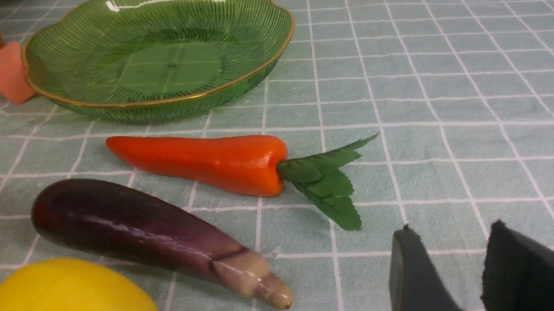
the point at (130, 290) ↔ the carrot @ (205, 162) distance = 11.4 cm.
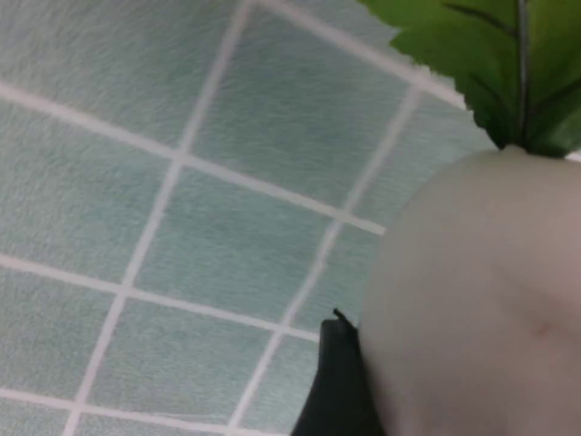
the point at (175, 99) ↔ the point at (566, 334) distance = 9.5 cm.
